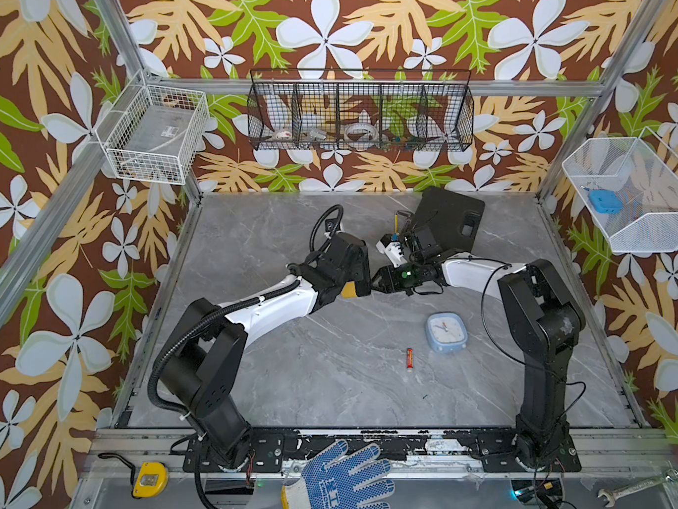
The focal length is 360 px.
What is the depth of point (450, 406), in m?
0.820
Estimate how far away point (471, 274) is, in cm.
65.8
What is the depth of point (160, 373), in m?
0.423
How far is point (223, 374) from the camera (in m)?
0.455
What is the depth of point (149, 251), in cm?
100.0
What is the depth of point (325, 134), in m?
0.972
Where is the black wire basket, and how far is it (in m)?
(296, 110), 0.984 m
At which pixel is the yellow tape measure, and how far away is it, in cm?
(152, 478), 70.9 cm
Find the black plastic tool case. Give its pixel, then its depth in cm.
(444, 220), 108.5 cm
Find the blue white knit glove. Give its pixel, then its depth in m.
(341, 477), 0.726 m
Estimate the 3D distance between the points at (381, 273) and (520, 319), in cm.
40.3
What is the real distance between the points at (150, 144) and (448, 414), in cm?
91.2
